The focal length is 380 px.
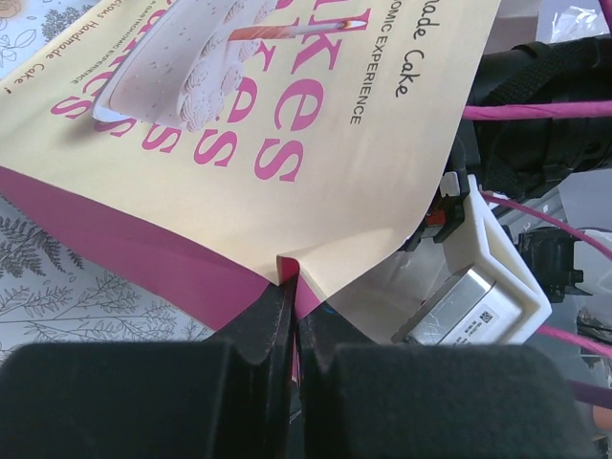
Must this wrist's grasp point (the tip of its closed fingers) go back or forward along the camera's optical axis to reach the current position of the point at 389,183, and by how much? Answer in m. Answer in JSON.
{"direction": "back", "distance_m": 0.021}

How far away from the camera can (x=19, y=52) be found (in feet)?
0.941

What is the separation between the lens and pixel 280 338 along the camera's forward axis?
8.2 centimetres

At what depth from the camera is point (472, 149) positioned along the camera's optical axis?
0.491ft

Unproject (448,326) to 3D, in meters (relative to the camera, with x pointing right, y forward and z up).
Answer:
(0.057, 0.142, -0.036)

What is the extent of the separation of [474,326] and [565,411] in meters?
0.121

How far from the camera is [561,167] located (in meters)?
0.156

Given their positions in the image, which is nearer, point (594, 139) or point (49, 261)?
point (594, 139)

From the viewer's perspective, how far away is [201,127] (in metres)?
0.168

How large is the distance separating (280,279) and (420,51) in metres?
0.099

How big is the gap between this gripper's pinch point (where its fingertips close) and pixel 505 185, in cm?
10.5

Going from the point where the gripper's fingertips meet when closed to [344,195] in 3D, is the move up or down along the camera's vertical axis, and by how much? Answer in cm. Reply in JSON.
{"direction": "up", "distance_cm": 3.1}

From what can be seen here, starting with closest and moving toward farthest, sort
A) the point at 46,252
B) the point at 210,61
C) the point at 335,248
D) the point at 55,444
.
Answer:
the point at 55,444 → the point at 335,248 → the point at 210,61 → the point at 46,252

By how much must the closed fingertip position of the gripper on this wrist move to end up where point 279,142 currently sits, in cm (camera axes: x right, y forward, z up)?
(-0.6, 0.1, 5.4)

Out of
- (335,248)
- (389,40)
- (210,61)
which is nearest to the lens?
(335,248)

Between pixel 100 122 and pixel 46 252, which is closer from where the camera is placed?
pixel 100 122

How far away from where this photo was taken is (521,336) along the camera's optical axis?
133 mm

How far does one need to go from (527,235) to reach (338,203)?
432 mm

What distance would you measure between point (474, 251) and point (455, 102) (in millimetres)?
57

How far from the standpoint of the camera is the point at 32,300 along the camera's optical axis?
0.275 m

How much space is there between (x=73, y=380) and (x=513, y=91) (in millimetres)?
173

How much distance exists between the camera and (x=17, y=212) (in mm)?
276

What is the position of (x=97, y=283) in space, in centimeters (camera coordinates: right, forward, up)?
(-16.1, 29.8, -4.0)

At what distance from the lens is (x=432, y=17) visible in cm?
14.2

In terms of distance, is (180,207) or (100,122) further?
(100,122)

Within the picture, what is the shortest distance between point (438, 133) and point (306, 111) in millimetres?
53

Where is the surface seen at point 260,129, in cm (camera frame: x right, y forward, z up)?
(-1.6, 15.7, 4.3)
